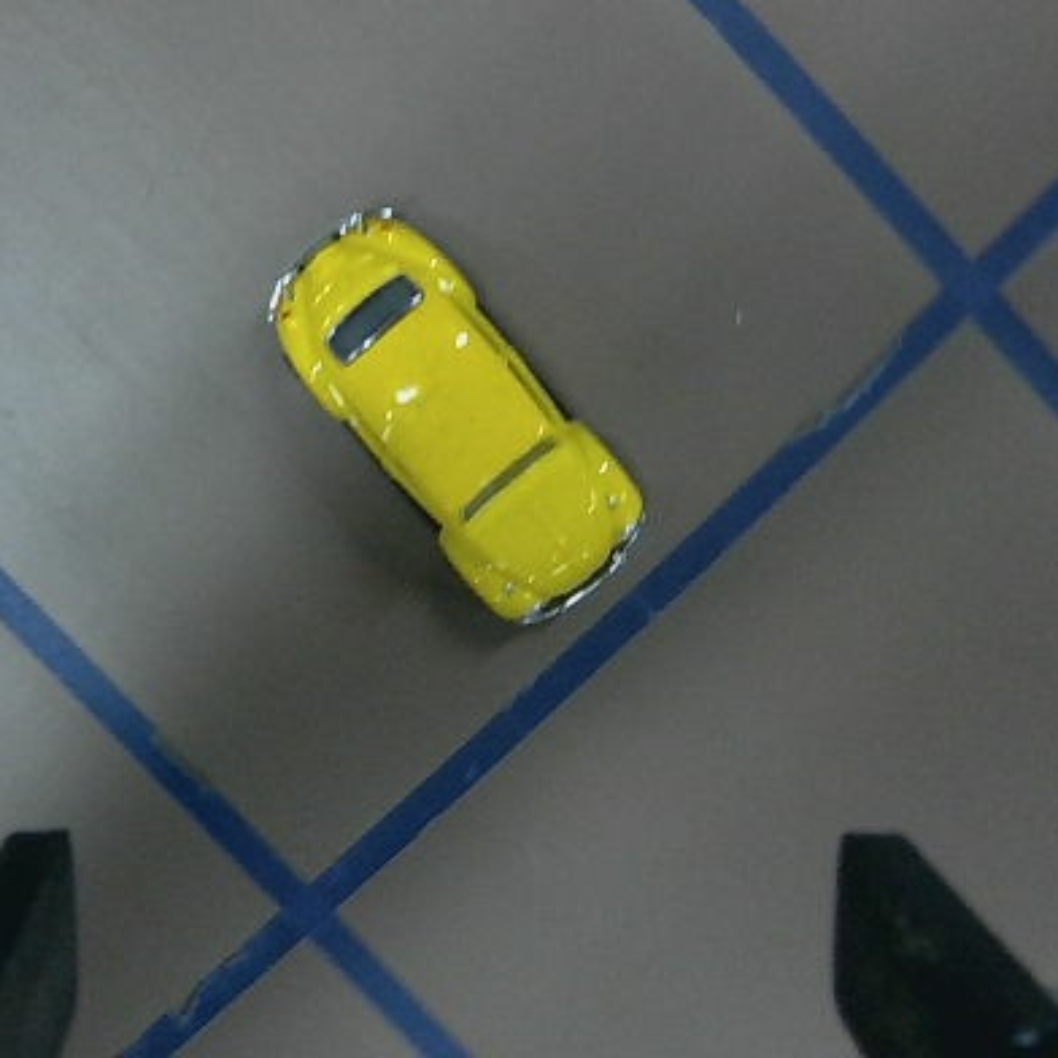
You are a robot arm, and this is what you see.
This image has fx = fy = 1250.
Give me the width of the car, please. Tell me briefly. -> 42 millimeters or so.
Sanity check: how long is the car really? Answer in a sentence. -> I'd guess 112 millimeters.
